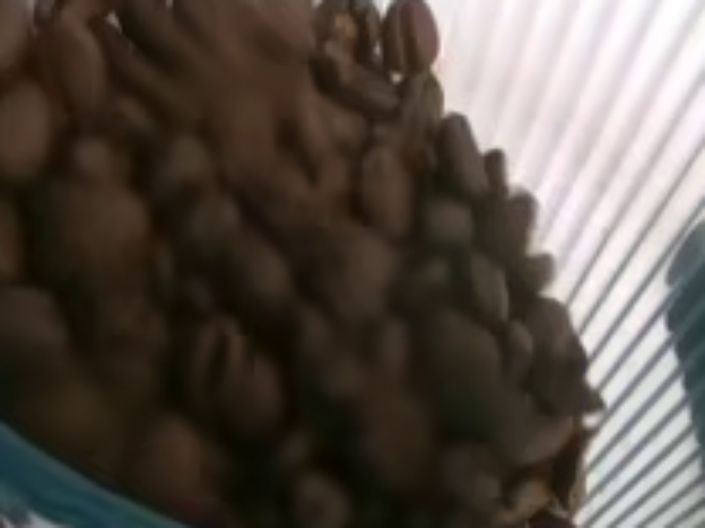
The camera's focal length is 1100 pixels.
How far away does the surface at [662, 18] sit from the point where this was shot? 13.3cm or so.
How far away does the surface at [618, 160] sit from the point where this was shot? 14.1cm or so.
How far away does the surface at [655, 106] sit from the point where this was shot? 13.6cm or so.
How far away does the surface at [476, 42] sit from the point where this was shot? 14.7cm or so.
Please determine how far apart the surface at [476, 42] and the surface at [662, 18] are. ~2.4cm
